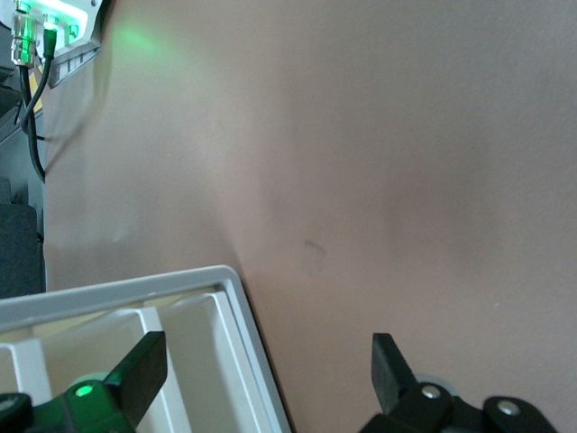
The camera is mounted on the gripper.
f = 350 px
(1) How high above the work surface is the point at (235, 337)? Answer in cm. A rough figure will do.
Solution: 2 cm
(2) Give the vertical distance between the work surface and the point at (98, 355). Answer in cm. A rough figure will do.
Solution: 12 cm
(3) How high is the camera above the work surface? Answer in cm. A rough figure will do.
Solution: 22 cm
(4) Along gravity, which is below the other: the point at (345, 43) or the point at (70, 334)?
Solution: The point at (345, 43)
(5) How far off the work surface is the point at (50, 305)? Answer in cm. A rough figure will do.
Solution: 15 cm
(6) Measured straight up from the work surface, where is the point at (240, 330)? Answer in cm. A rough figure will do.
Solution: 2 cm
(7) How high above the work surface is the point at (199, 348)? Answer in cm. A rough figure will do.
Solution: 5 cm
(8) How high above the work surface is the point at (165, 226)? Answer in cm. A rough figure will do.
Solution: 0 cm
